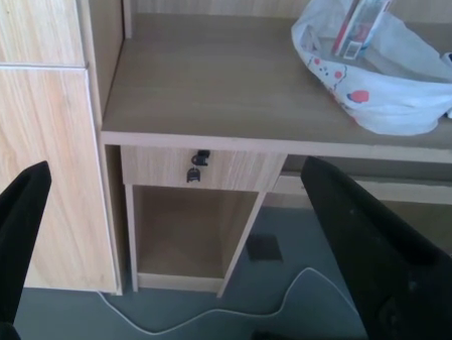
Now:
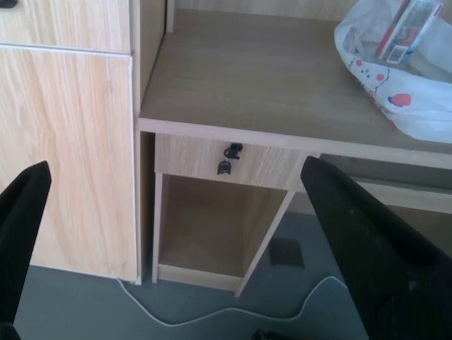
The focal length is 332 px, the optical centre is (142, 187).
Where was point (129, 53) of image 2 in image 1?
[84, 66]
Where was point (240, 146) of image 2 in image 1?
[207, 153]
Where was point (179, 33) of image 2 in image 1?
[139, 39]
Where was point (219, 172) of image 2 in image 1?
[189, 179]
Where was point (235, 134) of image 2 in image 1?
[201, 141]
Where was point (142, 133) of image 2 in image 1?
[106, 146]
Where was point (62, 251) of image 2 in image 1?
[38, 270]
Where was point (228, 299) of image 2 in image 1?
[210, 300]
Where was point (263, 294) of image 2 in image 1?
[244, 292]
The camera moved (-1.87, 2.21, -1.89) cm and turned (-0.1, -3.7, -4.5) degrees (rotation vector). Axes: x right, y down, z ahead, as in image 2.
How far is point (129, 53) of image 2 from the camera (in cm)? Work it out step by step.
Same point in image 1: (84, 66)
Lens distortion: small
With the camera's turn undone = (84, 66) rotated by (0.1, 3.7, 4.5) degrees = (115, 63)
Shift in x = 115 - 129 = -14 px
Pixels from centre = 115 - 142 = -27 px
Depth = (focal length · move right - pixels from centre · move ahead) / shift = (332 · (-1.87) - (-27) · (-1.89)) / (-14) = (-620.84 - 51.03) / (-14) = -671.87 / (-14) = 48.0 cm
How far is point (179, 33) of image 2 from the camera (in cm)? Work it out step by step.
Same point in image 1: (139, 39)
Lens distortion: small
With the camera's turn undone = (139, 39) rotated by (0.1, 3.7, 4.5) degrees = (172, 39)
Shift in x = 172 - 179 = -7 px, too small to triangulate
Estimated depth ≈ 75.6 cm
